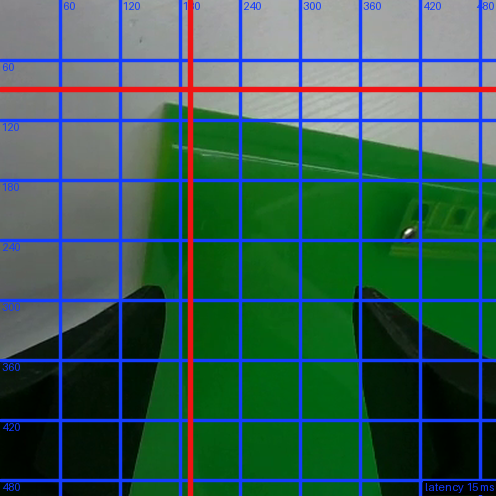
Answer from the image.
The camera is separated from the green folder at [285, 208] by 0.179 meters.
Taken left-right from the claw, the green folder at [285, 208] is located 0.009 meters to the right.
